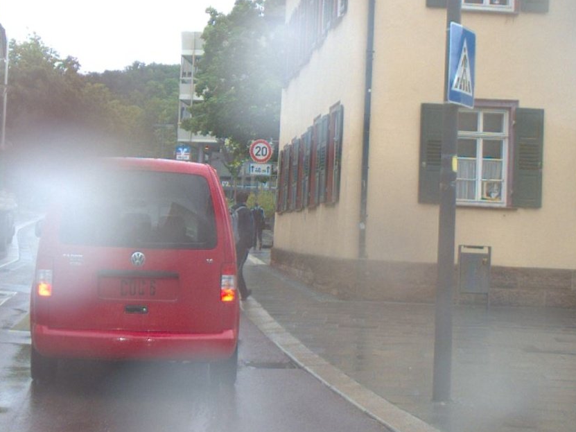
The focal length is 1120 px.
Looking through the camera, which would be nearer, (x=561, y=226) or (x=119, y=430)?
(x=119, y=430)

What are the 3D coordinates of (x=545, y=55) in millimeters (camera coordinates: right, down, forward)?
(4177, -2488, 18615)

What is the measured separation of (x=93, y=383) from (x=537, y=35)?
1216 cm

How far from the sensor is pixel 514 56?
18580 millimetres

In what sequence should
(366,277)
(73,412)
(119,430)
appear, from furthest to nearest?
(366,277) → (73,412) → (119,430)

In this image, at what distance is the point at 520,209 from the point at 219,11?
19.5m

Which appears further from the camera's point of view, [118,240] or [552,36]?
[552,36]

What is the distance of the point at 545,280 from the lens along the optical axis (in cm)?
1841

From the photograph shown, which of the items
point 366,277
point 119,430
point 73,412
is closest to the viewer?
point 119,430

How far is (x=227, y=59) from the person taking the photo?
35.1m

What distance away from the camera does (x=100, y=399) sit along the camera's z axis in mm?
8360

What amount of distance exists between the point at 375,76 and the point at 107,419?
1095cm

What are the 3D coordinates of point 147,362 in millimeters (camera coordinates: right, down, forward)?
(-1070, 1060, 8443)

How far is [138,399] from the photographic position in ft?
27.6

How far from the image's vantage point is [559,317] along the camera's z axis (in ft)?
60.5

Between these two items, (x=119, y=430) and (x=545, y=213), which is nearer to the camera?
(x=119, y=430)

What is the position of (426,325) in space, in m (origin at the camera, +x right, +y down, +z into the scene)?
(2.21, 1.67, 18.24)

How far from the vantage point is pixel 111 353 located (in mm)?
8371

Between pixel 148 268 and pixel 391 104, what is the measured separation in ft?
34.2

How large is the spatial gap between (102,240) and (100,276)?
11.2 inches

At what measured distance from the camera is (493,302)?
17820 millimetres

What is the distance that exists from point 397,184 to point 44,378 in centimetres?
1064

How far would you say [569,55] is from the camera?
1866 centimetres
